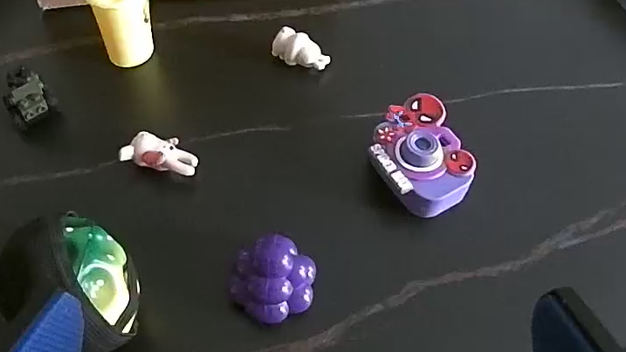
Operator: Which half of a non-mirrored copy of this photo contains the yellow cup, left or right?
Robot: left
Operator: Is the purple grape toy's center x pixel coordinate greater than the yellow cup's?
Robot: yes
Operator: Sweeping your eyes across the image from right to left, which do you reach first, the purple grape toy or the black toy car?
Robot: the purple grape toy
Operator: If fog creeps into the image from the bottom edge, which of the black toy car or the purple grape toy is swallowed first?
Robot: the purple grape toy
